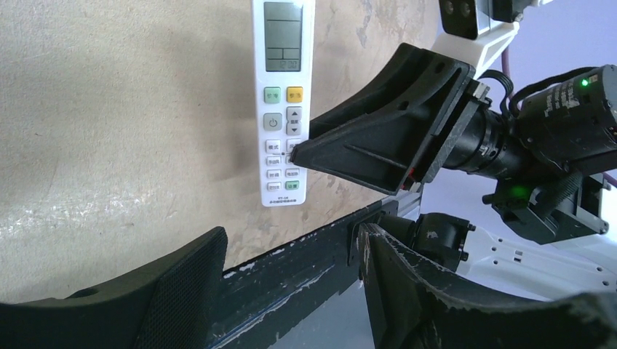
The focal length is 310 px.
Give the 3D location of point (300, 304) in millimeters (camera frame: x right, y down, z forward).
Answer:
(-16, 157, 384)

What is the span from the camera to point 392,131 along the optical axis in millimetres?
218

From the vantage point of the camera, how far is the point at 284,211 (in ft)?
1.09

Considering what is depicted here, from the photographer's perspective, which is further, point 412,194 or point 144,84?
point 412,194

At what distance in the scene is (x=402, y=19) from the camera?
0.50 meters

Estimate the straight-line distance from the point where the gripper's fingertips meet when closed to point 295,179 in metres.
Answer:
0.09

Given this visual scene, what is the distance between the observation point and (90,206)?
176 mm

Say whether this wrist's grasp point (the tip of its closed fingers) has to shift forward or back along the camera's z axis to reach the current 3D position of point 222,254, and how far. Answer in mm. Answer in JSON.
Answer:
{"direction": "back", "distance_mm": 21}

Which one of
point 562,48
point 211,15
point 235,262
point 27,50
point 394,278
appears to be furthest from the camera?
point 562,48

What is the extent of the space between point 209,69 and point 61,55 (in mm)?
89

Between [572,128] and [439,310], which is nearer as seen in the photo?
[439,310]

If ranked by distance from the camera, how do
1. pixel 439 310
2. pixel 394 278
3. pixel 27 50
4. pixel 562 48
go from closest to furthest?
pixel 439 310 → pixel 394 278 → pixel 27 50 → pixel 562 48

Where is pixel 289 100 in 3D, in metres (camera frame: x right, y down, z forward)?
(-0.015, -0.048, 0.197)

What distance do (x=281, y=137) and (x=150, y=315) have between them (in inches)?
5.99

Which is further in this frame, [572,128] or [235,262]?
[235,262]

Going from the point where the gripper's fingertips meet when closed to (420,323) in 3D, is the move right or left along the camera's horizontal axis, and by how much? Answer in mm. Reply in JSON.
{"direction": "right", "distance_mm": 32}

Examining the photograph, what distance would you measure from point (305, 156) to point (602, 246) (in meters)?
0.28

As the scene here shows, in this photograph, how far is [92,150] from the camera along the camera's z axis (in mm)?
172

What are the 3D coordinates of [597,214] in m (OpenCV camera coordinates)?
(0.256, 0.033, 0.278)

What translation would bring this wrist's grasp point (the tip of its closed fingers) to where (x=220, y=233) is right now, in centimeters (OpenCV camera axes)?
(-3.1, -0.1, -1.8)

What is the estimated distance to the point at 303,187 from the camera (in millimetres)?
236

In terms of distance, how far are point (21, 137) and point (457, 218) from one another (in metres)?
0.48

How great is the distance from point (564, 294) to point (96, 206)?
1.613 ft

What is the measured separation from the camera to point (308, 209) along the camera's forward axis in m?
0.37

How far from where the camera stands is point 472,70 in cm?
19.9

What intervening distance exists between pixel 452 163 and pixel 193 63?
210 mm

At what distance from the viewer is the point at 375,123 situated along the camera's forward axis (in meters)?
0.21
